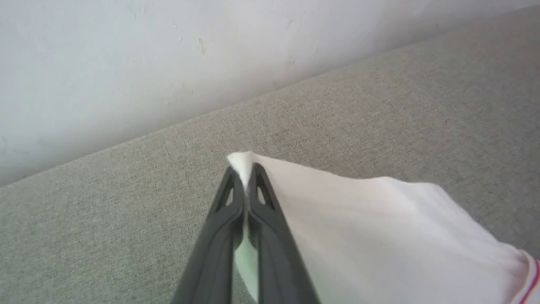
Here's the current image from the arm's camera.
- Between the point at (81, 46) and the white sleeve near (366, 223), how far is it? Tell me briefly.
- About 28.3 cm.
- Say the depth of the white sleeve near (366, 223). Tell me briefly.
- I'd estimate 16.4 cm.
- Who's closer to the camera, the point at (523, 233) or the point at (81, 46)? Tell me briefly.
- I'd say the point at (523, 233).
